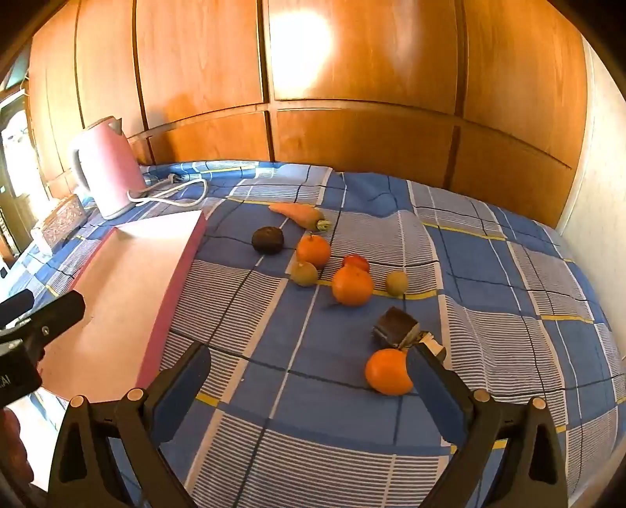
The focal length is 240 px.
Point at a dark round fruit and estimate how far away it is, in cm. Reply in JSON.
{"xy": [268, 240], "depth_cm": 28.8}
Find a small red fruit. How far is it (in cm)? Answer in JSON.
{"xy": [355, 260], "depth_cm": 25.3}
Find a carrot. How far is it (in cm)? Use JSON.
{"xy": [305, 215], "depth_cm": 32.0}
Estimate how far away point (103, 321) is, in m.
0.208
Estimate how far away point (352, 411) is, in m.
0.155
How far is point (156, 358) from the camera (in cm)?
17.2
